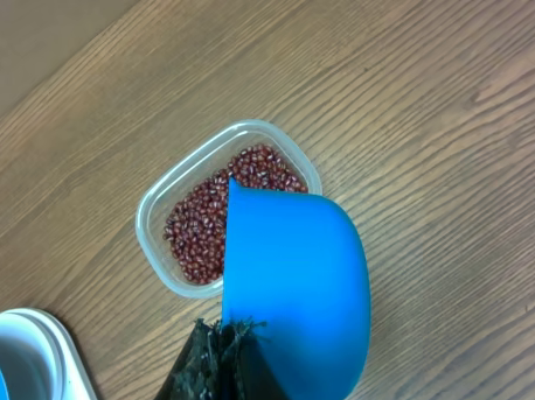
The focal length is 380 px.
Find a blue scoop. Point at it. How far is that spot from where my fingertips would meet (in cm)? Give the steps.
Where the fingertips would meet: at (232, 346), depth ≈ 9.5 cm
Blue scoop: at (297, 287), depth ≈ 10.0 cm
Ahead = object depth - fingertip depth = 10.0 - 9.5 = 0.5 cm
Right of the fingertips ≈ 1.7 cm
Down from the fingertips ≈ -1.4 cm
Total distance = √(ahead² + right² + down²) = √(0.5² + 1.7² + (-1.4)²) = 2.3 cm
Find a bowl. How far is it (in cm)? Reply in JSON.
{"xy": [248, 133], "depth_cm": 34.3}
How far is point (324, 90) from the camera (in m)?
0.396
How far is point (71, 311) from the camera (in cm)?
42.3
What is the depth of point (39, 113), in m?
0.501
